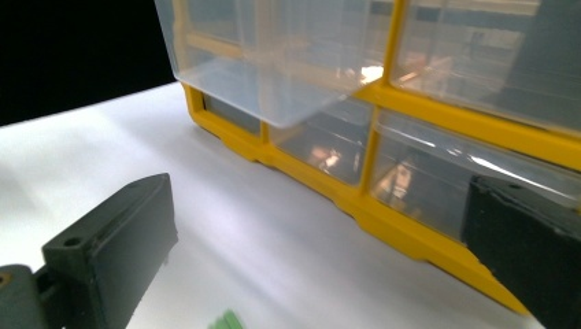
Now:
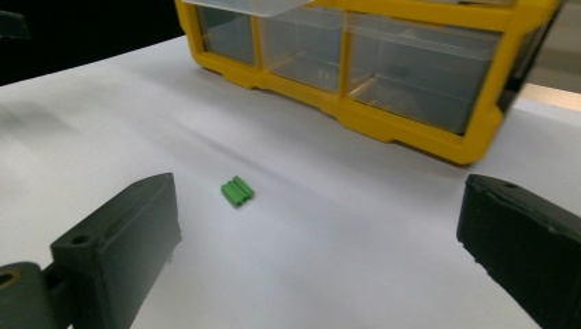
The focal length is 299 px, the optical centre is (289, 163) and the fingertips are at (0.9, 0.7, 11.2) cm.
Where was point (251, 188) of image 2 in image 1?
out of view
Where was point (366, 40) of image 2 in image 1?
[397, 144]
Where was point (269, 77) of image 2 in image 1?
[275, 154]
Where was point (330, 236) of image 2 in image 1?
out of view
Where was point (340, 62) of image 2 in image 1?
[364, 158]
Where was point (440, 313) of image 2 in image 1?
out of view
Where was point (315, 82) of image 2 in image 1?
[331, 170]
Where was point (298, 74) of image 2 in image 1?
[310, 157]
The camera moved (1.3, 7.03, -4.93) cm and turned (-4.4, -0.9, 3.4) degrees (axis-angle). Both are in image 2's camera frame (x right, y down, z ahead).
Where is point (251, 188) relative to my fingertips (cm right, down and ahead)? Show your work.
Same point in image 1: out of view, so can't triangulate
Depth ≈ 23.5 cm
Right of the camera = (x - centre x) × depth / focal length = (251 - 289) × 23.5 / 299 = -3.0 cm
Down from the camera = (y - centre y) × depth / focal length = (188 - 163) × 23.5 / 299 = 2.0 cm
From the fingertips = (right, down, depth) - fingertips = (-3.0, 2.0, 23.5) - (0.9, 0.7, 11.2) = (-3.9, 1.3, 12.3) cm
Is that point where the fingertips would close? no
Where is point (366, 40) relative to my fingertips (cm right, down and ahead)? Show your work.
Same point in image 1: (397, 144)
Lens distortion: small
Without the rotation = (397, 144) rotated by (4.4, 0.9, -3.4) degrees = (401, 114)
Parallax in y = 114 - 40 = 74 px
Pixels from centre = 114 - 163 = -49 px
Depth = (focal length × move down - pixels from centre × move ahead) / parallax = (299 × 7.03 - (-49) × (-4.93)) / 74 = (2101.97 - 241.57) / 74 = 1860.4 / 74 = 25.1 cm
Right of the camera = (x - centre x) × depth / focal length = (366 - 289) × 25.1 / 299 = 6.5 cm
Down from the camera = (y - centre y) × depth / focal length = (40 - 163) × 25.1 / 299 = -10.3 cm
From the fingertips = (right, down, depth) - fingertips = (6.5, -10.3, 25.1) - (0.9, 0.7, 11.2) = (5.6, -11.0, 13.9) cm
Is that point where the fingertips would close? no
